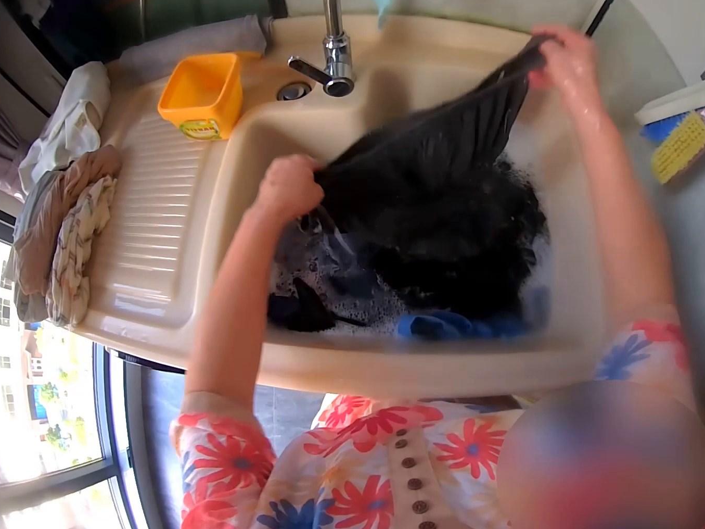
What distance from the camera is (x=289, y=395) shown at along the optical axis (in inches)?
46.15

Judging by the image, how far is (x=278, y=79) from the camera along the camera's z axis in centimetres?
51.2

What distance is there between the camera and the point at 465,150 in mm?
392

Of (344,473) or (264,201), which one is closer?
(344,473)

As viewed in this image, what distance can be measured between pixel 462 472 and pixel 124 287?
54.8cm

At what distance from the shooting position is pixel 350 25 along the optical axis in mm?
465

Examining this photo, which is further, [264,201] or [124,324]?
[124,324]

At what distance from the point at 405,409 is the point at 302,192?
0.260 m

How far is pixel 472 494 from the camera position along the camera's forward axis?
0.173 metres

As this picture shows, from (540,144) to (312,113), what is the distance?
0.436m

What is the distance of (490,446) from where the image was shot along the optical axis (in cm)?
20.7

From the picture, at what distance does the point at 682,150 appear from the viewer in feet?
0.552

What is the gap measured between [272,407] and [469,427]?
1.097 metres

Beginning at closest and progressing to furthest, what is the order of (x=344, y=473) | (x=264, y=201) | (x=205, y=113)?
(x=344, y=473), (x=264, y=201), (x=205, y=113)

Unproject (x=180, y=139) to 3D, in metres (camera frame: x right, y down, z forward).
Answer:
(-0.336, -0.230, 0.517)

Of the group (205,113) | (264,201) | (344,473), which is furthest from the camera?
(205,113)

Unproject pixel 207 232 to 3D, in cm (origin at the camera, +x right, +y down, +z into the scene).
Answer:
(-21.3, -4.4, 43.5)

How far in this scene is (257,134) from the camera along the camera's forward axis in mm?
471

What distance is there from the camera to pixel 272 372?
409mm

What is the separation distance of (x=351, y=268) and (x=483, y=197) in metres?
0.253

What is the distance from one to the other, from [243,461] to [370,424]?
0.443ft

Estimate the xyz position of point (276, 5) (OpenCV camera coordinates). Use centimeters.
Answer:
(-16.0, -47.2, 43.8)
